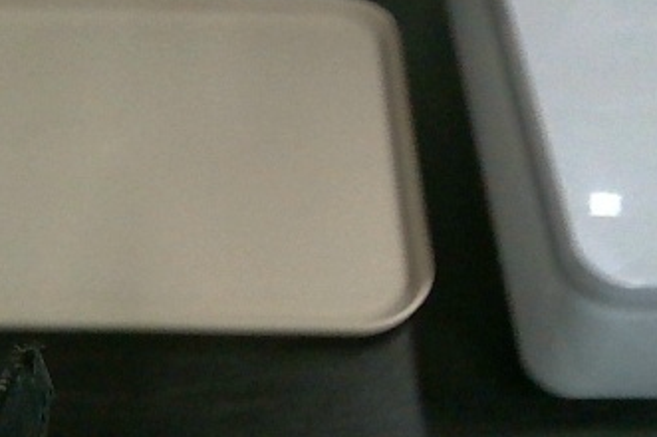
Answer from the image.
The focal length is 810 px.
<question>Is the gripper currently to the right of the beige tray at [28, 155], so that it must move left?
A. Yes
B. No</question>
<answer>A. Yes</answer>
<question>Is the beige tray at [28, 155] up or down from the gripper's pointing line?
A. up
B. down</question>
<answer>B. down</answer>
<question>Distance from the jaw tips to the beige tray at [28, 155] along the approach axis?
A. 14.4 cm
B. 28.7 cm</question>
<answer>B. 28.7 cm</answer>
